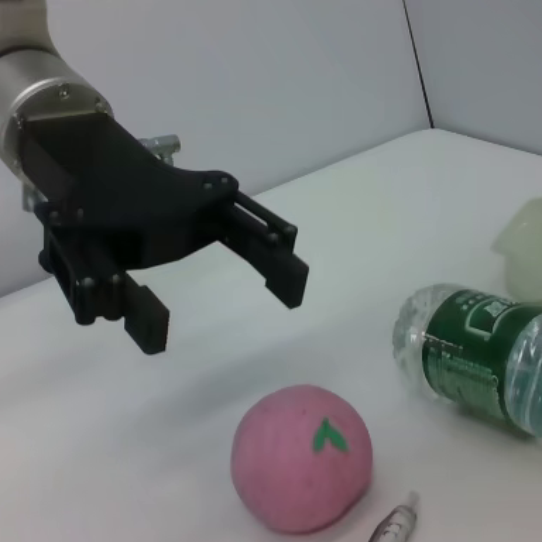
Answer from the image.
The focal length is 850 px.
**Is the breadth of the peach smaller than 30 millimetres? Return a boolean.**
False

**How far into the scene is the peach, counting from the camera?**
391 millimetres.

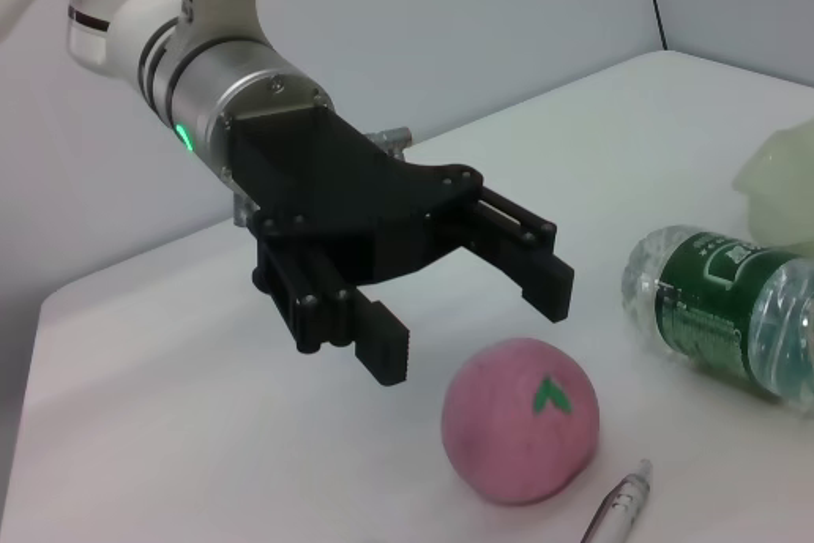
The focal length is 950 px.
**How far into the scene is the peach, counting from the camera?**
391 millimetres.

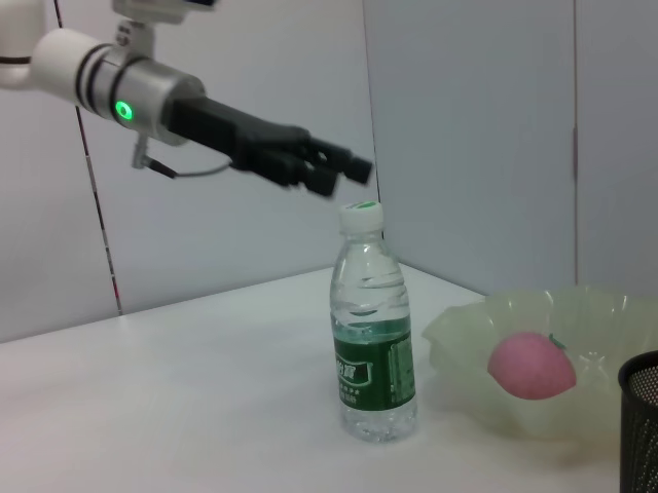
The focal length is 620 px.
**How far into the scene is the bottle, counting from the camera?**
447 millimetres.

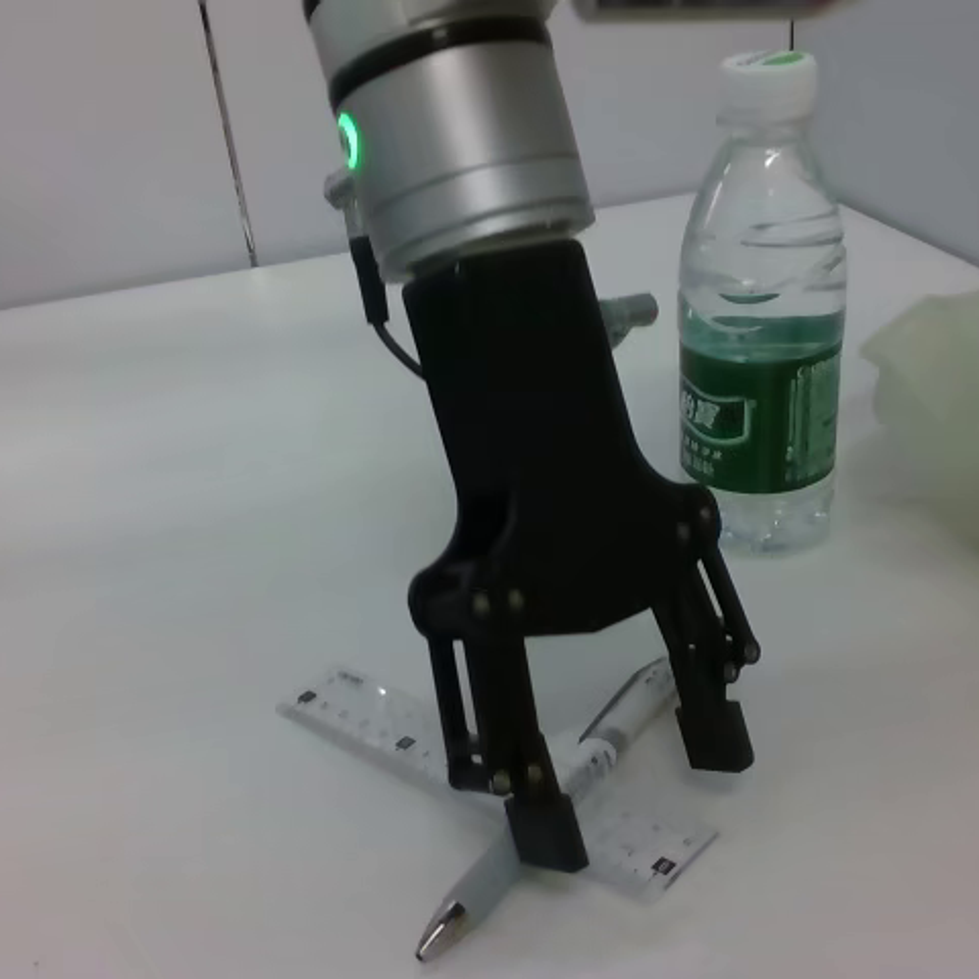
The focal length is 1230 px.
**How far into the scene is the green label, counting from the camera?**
446 millimetres.

